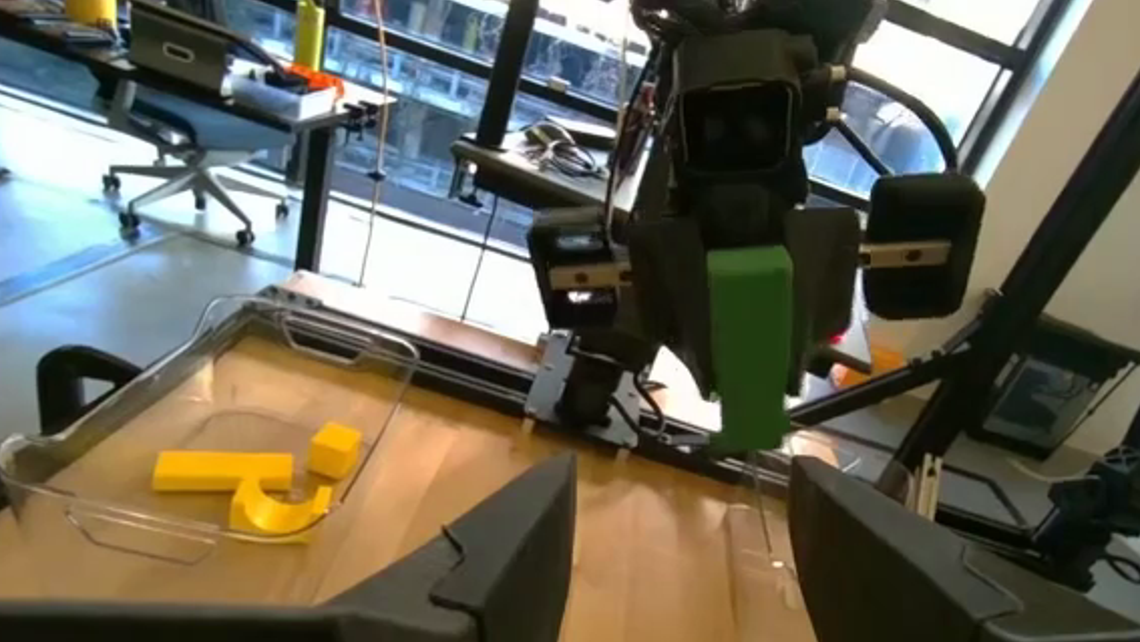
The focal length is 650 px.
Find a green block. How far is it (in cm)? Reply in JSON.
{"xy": [748, 272], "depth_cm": 21.8}
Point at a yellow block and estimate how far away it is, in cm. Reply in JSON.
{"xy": [192, 471], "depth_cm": 49.4}
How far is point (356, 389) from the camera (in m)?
0.675
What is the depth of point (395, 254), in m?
2.929
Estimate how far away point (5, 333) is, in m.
1.848
